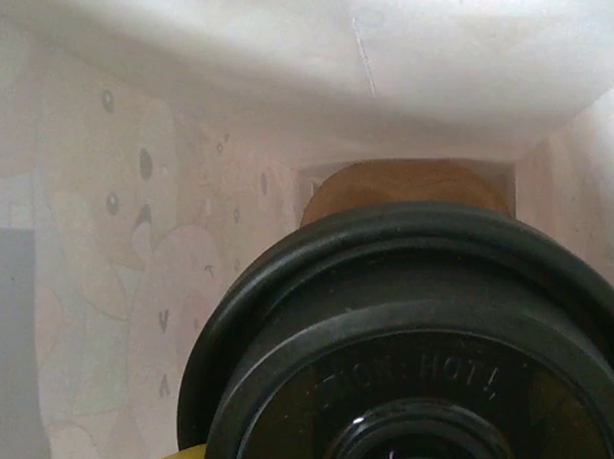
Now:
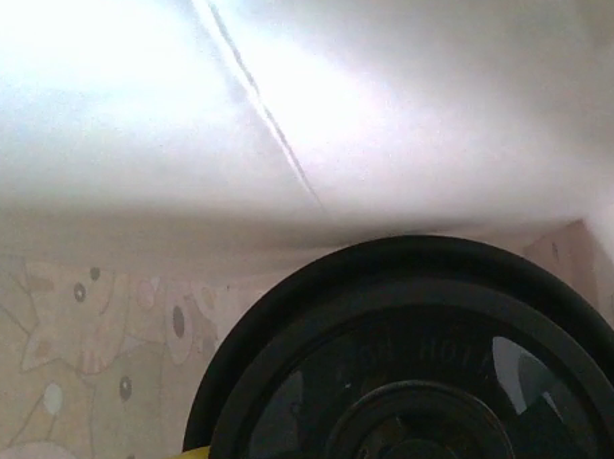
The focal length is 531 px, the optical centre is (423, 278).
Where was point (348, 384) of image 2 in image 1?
moved
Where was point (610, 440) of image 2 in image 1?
moved
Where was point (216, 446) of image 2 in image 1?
on the gripper
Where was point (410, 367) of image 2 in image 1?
moved
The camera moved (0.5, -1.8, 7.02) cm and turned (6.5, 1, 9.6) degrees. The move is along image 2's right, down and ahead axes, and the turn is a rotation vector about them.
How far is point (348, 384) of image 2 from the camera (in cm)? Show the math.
Same point in image 1: it moved, so can't triangulate
Depth: about 8.0 cm
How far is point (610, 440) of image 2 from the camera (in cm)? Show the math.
Same point in image 1: it moved, so can't triangulate
Depth: about 7.9 cm
